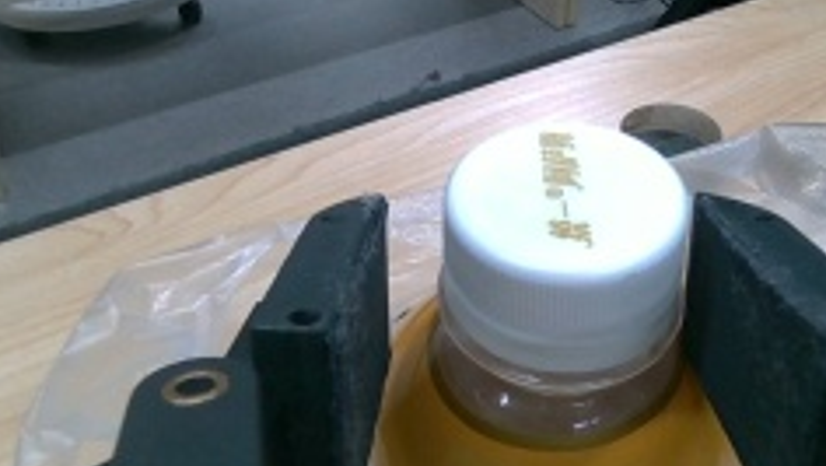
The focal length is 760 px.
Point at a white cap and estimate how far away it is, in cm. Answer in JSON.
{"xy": [568, 201], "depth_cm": 7.8}
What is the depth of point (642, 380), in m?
0.08
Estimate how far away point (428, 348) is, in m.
0.09
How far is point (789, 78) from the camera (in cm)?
41.3
